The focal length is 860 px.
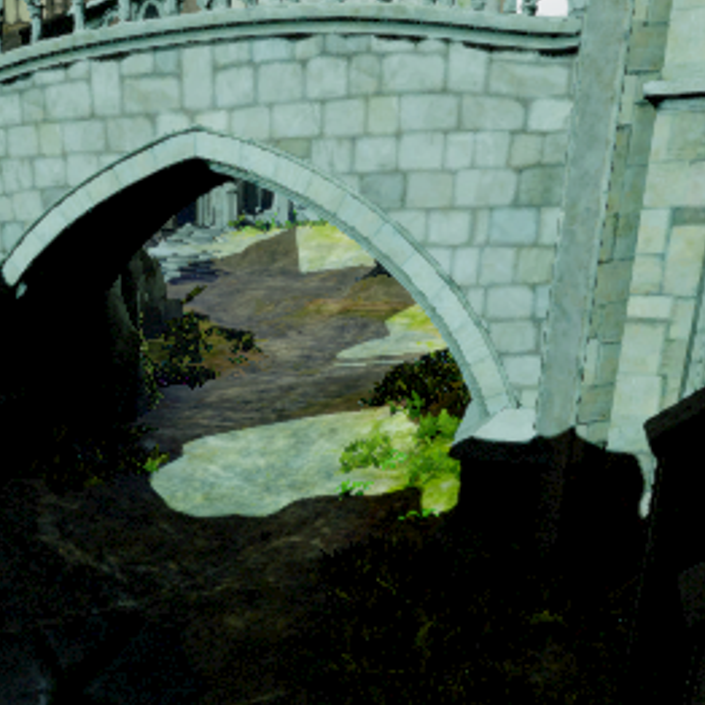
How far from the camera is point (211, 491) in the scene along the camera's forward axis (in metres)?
14.7

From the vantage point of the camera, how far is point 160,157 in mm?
11941

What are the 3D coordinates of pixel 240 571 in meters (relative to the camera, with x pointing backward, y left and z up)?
(-11.94, 1.59, -3.13)

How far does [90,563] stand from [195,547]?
172 centimetres

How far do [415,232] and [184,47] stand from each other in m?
3.75

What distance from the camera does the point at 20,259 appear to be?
12659mm

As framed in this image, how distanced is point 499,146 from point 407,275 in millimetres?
1703

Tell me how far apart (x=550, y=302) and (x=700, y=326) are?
5.04ft

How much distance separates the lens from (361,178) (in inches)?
452

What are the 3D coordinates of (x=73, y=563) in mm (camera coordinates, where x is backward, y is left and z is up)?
(-11439, 3930, -2958)

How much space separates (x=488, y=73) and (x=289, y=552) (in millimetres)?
6440

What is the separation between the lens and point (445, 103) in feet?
36.6

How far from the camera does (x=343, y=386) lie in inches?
825

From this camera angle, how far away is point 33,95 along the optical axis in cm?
1218

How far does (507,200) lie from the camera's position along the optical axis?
11.2 m

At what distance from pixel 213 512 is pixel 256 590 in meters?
2.75

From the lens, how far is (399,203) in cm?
1145

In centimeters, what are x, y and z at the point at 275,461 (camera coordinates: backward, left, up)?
(-1607, 147, -206)
